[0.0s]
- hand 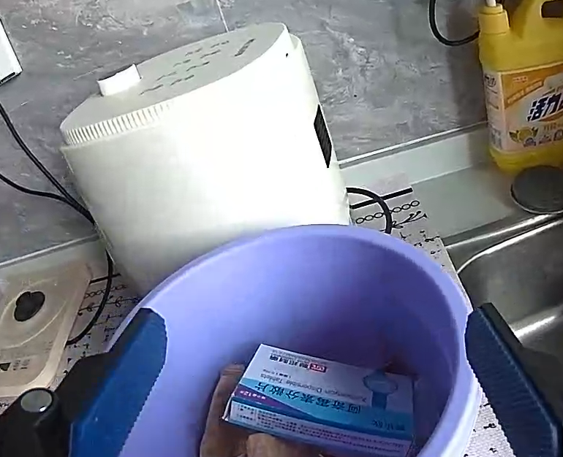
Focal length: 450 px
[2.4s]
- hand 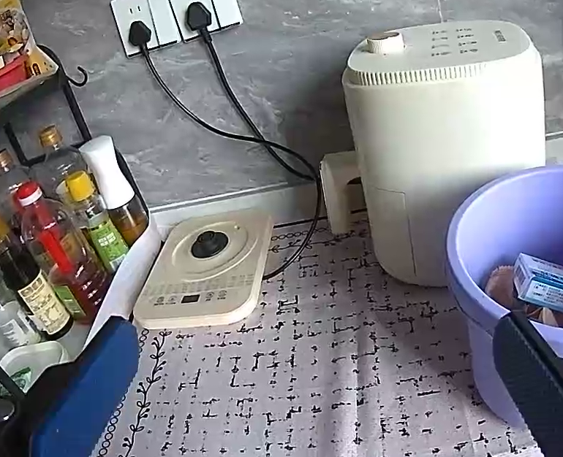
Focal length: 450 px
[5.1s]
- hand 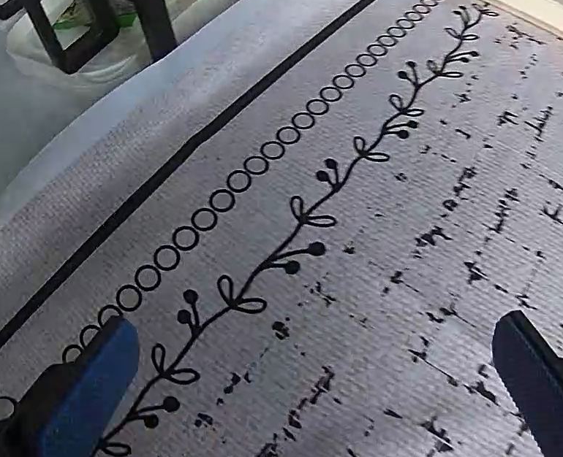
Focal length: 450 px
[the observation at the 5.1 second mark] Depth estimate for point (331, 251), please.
0.167 m or so.

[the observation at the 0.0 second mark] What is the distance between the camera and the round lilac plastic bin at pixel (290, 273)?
About 0.284 m.

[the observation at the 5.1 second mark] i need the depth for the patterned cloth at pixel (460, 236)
Its depth is about 0.164 m.

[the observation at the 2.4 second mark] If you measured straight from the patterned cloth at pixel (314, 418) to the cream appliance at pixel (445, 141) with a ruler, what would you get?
About 0.286 m, straight-line.

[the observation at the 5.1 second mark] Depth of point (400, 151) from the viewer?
Around 0.188 m.

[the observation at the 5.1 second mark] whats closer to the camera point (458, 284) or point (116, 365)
Point (116, 365) is closest.

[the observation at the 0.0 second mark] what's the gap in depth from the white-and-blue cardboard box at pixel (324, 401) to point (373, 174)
About 0.313 m.

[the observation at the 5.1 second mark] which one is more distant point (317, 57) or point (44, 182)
Point (317, 57), by depth.

